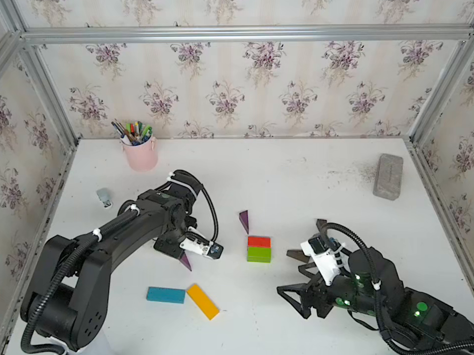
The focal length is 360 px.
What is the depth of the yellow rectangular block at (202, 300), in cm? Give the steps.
Edges: (189, 285), (215, 315)
Physical span: about 9.7 cm
Span in pixels = sqrt((215 - 189)^2 + (315 - 285)^2) = 40 px
Depth = focal length * physical span / span in pixels = 360 * 9.7 / 40 = 87.3 cm
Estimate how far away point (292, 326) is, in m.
0.84
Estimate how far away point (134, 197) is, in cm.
107.2
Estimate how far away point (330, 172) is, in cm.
114.6
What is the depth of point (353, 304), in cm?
63.4
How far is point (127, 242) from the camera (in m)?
0.55
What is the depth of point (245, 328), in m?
0.84
